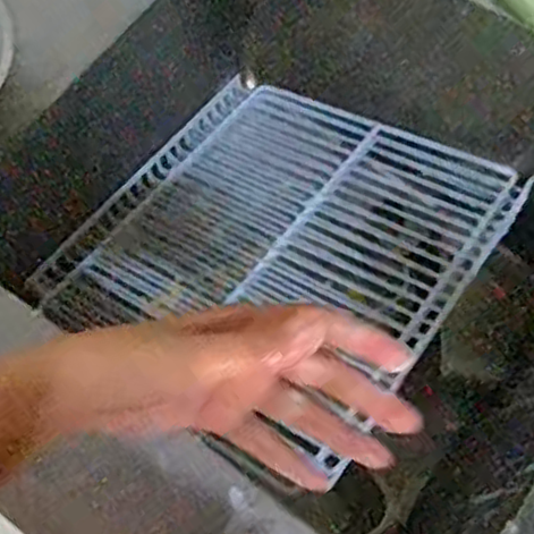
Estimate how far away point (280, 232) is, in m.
0.778
